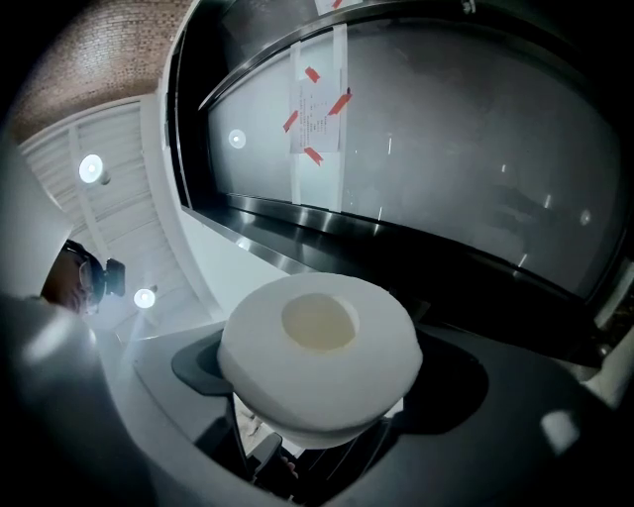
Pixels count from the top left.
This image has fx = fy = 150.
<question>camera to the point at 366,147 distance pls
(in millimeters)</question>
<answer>It's 390 millimeters away.</answer>
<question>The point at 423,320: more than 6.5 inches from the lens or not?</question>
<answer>Yep</answer>
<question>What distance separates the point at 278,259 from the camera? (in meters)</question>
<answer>Looks like 0.505 meters.</answer>
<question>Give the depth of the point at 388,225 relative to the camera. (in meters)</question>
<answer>Close to 0.454 meters.</answer>
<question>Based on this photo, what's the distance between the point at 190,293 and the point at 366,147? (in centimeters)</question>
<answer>About 579.7 centimeters.</answer>
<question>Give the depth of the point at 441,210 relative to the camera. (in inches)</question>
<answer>Somewhere near 13.7 inches.</answer>
